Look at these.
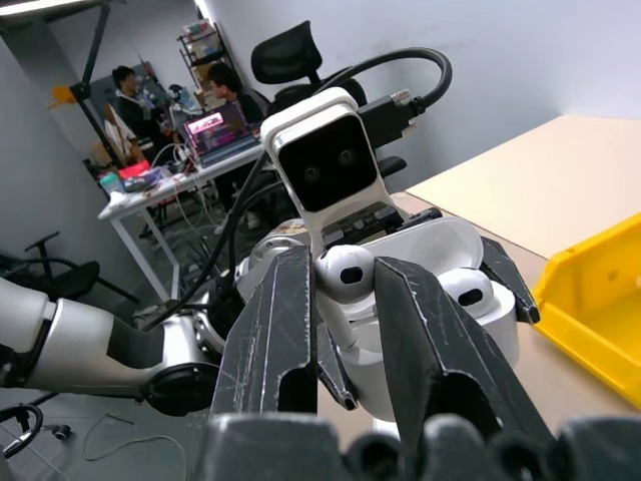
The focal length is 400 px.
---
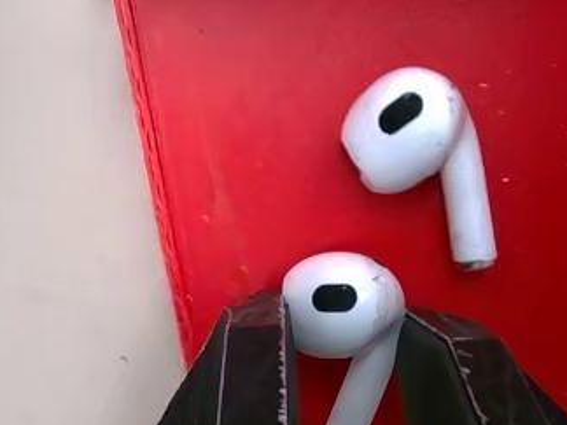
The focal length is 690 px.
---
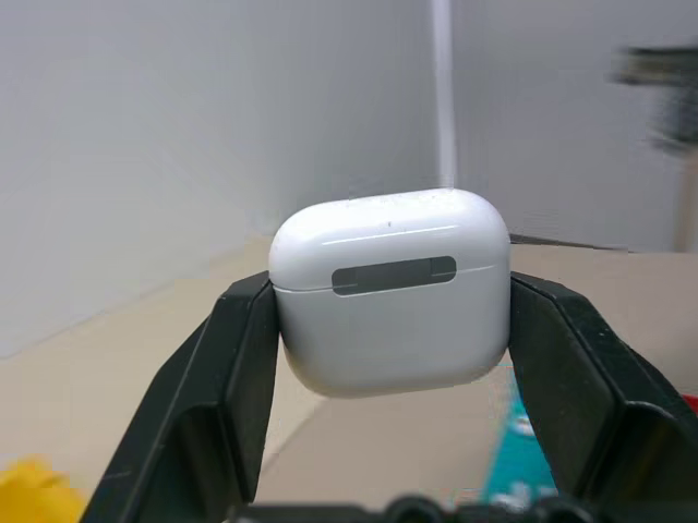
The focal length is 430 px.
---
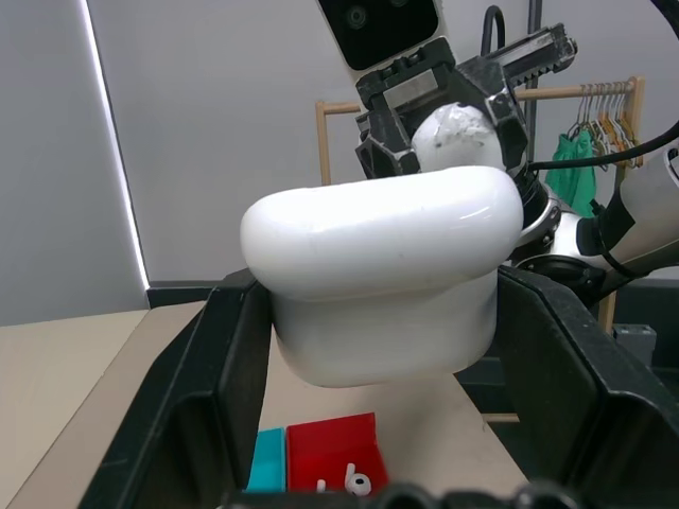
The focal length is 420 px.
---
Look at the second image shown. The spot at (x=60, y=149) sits 10.8 centimeters from the camera.
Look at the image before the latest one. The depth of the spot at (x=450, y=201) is 8.6 centimeters.
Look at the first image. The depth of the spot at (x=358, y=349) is 14.0 centimeters.
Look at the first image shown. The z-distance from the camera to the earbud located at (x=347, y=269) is 9.7 centimeters.
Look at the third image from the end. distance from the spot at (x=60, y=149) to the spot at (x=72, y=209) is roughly 0.9 centimeters
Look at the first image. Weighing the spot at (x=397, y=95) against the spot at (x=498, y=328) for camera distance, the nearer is the spot at (x=498, y=328).
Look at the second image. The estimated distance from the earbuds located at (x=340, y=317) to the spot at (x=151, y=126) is 4.1 centimeters.
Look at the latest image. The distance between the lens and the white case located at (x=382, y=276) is 7.6 centimeters.
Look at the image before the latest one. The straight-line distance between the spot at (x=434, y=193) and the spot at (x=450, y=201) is 0.5 centimeters.
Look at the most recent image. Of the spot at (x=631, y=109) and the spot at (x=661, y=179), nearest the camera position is the spot at (x=661, y=179).
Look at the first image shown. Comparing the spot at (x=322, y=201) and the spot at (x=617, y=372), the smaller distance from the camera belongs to the spot at (x=322, y=201).
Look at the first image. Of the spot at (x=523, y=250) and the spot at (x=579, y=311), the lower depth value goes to the spot at (x=579, y=311).
